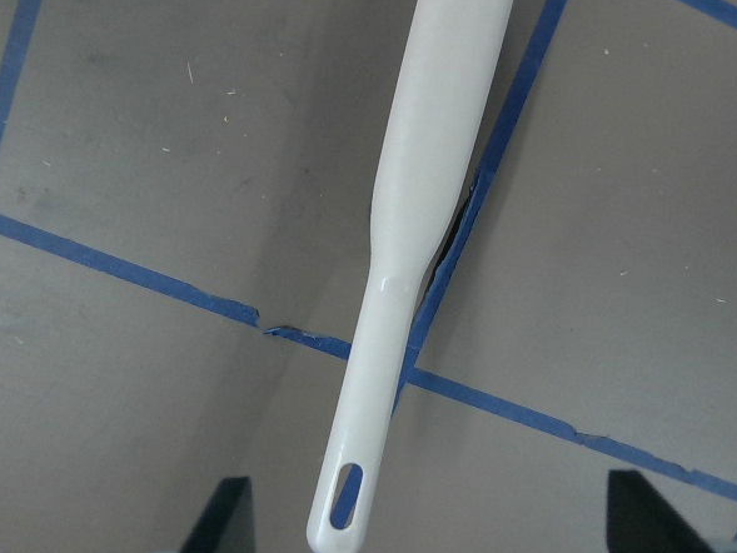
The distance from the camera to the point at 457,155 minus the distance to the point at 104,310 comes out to -6.6 cm.
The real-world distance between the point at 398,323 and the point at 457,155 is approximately 7.5 cm.
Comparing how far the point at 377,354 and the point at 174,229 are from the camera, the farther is the point at 174,229.
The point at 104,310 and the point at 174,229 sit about 5.8 cm from each other.
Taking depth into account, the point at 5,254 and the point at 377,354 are 20.4 cm apart.
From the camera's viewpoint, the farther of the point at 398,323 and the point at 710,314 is the point at 710,314.
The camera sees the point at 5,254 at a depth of 30.2 cm.
